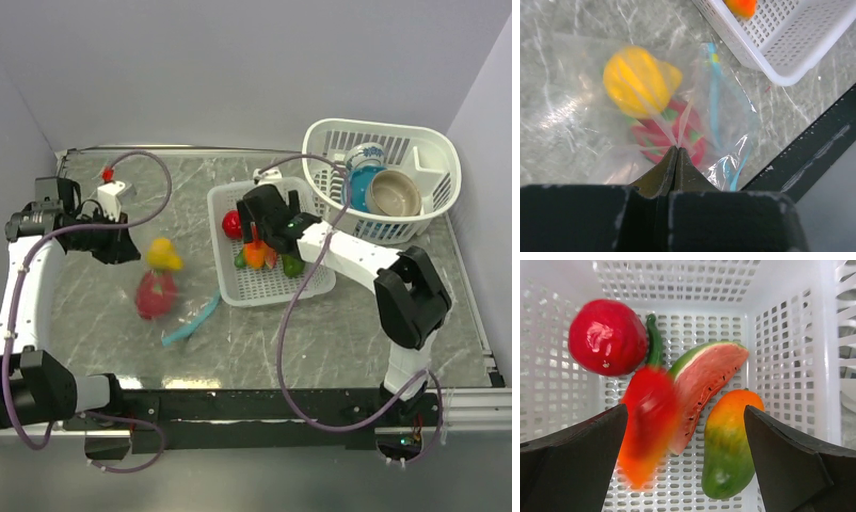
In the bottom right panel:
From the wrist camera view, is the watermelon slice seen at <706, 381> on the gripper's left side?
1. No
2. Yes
1
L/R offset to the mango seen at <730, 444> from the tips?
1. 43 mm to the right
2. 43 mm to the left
1
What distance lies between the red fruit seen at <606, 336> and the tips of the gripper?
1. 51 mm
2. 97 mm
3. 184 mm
2
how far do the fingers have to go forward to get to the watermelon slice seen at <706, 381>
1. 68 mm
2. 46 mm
1
